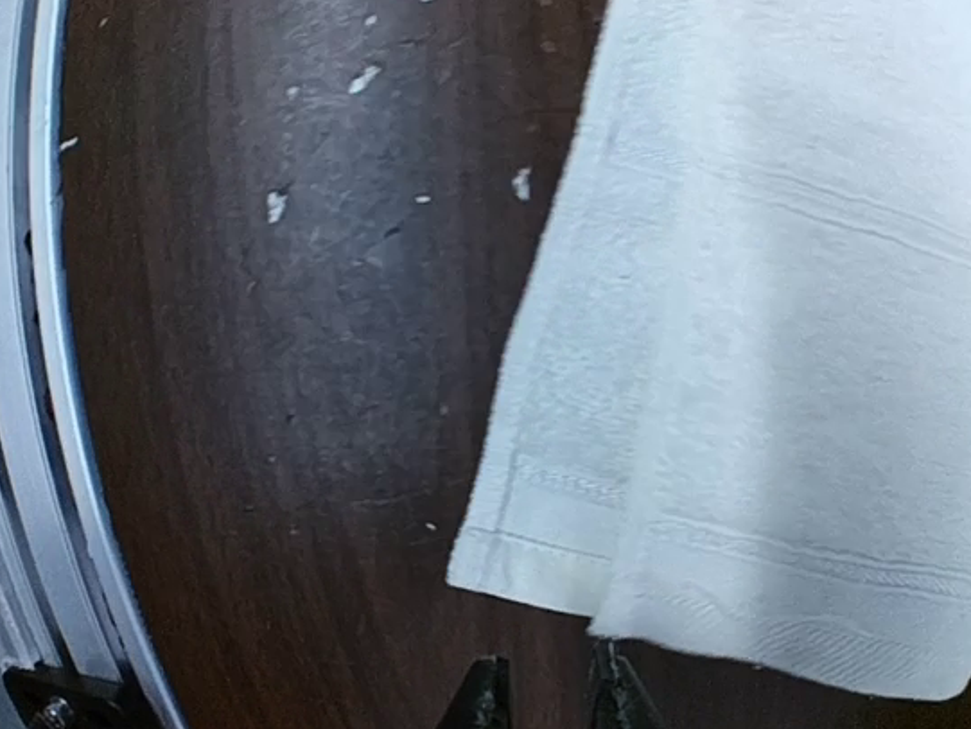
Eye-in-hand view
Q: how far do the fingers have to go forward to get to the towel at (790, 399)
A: approximately 5cm
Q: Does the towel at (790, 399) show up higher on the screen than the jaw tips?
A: yes
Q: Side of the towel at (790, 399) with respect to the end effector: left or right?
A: right
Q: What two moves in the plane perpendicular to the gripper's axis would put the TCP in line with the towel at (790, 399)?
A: 5cm to the right and 3cm up
